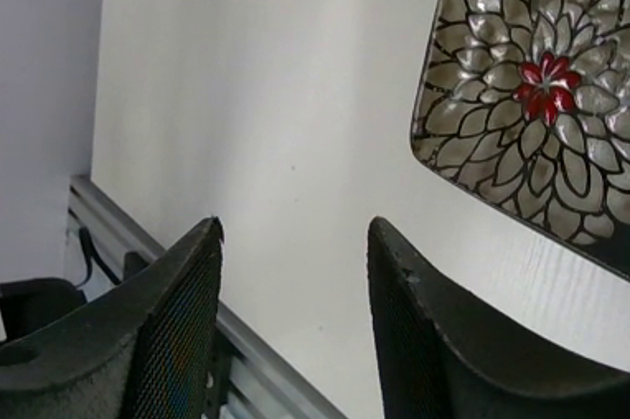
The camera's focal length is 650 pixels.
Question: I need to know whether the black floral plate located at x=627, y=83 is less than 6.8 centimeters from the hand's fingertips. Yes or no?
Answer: no

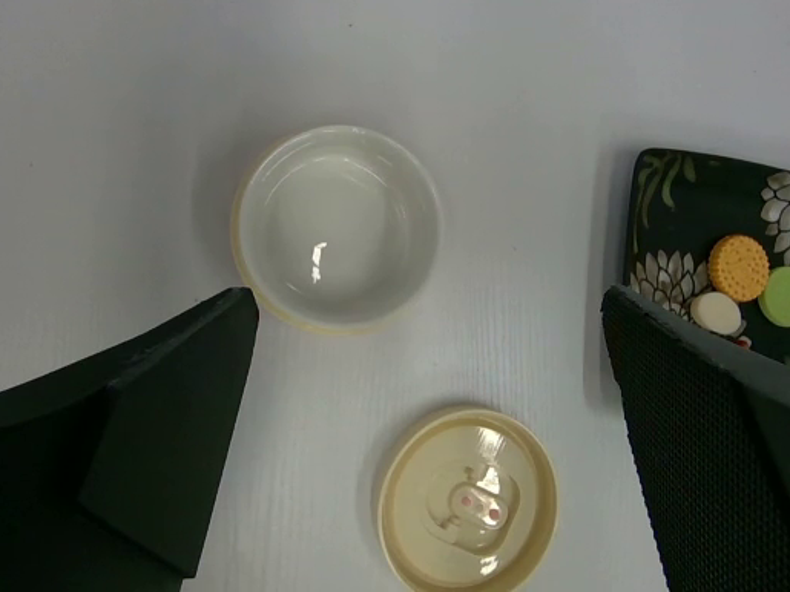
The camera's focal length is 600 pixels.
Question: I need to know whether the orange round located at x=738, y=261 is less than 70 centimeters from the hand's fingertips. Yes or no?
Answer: yes

